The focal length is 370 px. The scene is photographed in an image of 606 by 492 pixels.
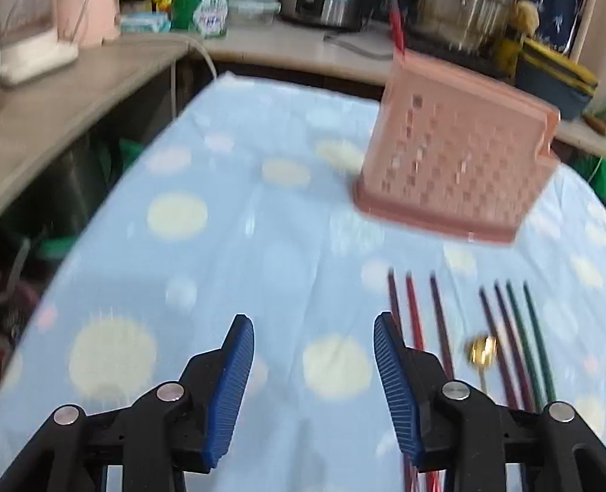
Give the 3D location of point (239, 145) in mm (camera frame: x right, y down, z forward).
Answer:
(-70, -109, 383)

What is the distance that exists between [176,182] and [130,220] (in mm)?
63

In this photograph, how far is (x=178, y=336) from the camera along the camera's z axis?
223 mm

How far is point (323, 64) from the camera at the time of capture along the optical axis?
614 millimetres

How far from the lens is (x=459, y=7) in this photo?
65.9 cm

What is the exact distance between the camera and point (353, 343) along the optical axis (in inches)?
9.49

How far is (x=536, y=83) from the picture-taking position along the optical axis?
68.3 cm

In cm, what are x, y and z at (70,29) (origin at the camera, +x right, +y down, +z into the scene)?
(-41.2, -37.0, 45.8)

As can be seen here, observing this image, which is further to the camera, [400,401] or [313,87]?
[313,87]

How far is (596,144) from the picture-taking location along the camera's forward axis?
65.3 cm

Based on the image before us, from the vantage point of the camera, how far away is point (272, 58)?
0.613 metres

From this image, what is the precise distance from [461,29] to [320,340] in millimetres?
831

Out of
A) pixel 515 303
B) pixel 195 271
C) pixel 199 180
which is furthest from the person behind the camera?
pixel 199 180

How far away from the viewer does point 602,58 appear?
79.0 cm

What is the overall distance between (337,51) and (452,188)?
530 mm

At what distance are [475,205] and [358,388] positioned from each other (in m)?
0.205

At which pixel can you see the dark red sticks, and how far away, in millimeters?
[415, 311], 267 millimeters

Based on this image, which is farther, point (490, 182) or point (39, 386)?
point (490, 182)
